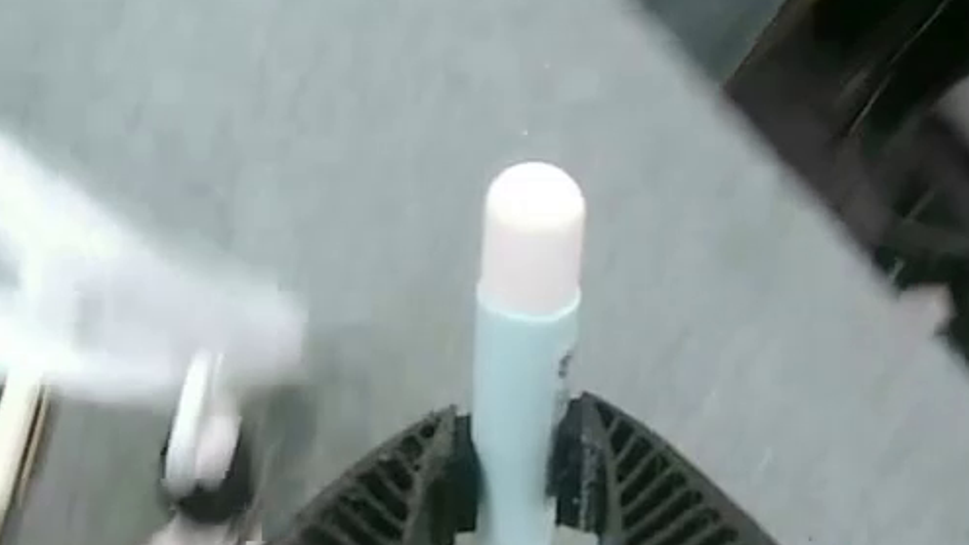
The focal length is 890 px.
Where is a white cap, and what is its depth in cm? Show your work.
Pixel: (534, 237)
Edge pixels: (528, 317), (538, 163)
Size in pixels = sqrt((538 - 528)^2 + (317 - 163)^2) = 154 px
Actual size: about 2.0 cm
Distance from the camera = focal length * actual size / size in pixels = 890 * 2.0 / 154 = 11.6 cm
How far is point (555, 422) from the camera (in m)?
0.131
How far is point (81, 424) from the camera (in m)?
0.317
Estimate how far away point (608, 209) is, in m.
0.458
